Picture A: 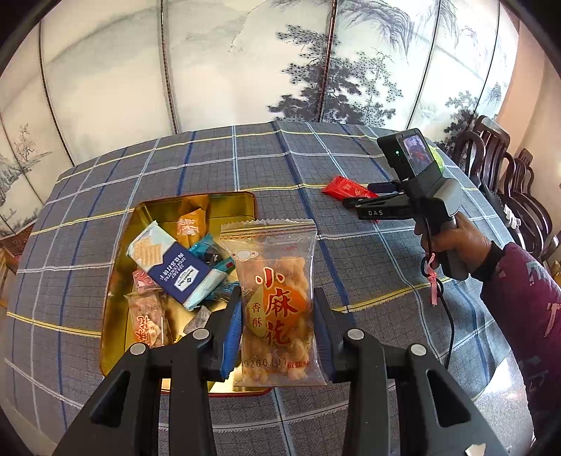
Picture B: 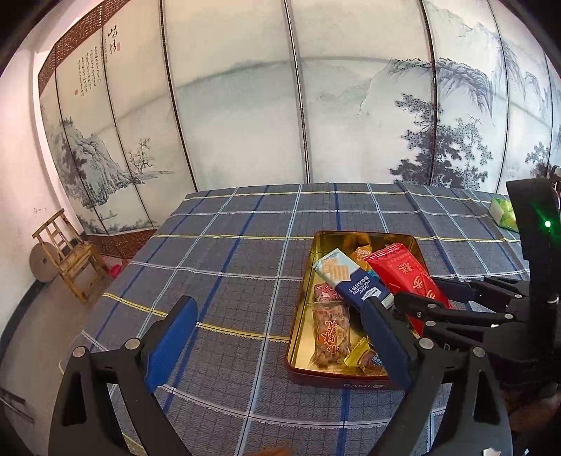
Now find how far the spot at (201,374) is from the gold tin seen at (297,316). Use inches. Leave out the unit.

5.8

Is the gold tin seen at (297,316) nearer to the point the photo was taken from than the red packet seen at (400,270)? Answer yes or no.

no

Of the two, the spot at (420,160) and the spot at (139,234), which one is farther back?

spot at (139,234)

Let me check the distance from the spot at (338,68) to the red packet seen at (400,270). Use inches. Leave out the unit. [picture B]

27.3

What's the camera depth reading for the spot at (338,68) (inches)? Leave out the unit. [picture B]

20.9

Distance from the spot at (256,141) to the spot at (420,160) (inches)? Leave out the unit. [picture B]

24.8

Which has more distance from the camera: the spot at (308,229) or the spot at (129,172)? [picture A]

spot at (129,172)

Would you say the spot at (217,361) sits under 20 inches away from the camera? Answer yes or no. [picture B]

yes

